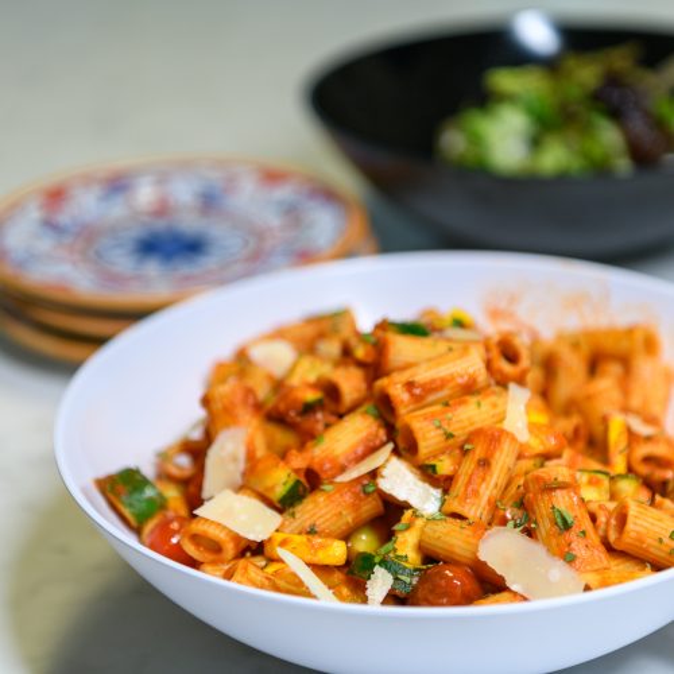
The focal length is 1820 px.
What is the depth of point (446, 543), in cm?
61.7
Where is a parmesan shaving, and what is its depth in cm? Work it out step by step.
Position in the image: (527, 565)
Opposite edges: (481, 539), (577, 592)
Apparent size = sqrt((577 - 481)^2 + (592 - 539)^2) = 110 px
Actual size: about 3.6 cm
Distance from the camera = focal length * actual size / apparent size = 1820 * 3.6 / 110 = 59.6 cm
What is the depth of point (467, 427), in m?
0.66
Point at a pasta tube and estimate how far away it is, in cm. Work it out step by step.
Position in the image: (432, 382)
Opposite edges: (376, 402), (483, 363)
Apparent size = sqrt((483 - 376)^2 + (402 - 363)^2) = 114 px
Actual size: about 4.2 cm
Distance from the camera = focal length * actual size / apparent size = 1820 * 4.2 / 114 = 67.1 cm
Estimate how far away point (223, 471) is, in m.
0.68
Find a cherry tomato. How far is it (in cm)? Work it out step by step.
Position in the image: (446, 587)
Opposite edges: (410, 593), (479, 583)
Apparent size = sqrt((479 - 410)^2 + (593 - 583)^2) = 70 px
Actual size: about 2.3 cm
Distance from the camera = focal length * actual size / apparent size = 1820 * 2.3 / 70 = 59.8 cm
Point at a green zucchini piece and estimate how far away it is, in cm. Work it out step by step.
Position in the image: (391, 566)
Opposite edges: (353, 561), (418, 578)
Apparent size = sqrt((418 - 353)^2 + (578 - 561)^2) = 67 px
Actual size: about 2.3 cm
Distance from the camera = focal length * actual size / apparent size = 1820 * 2.3 / 67 = 62.5 cm
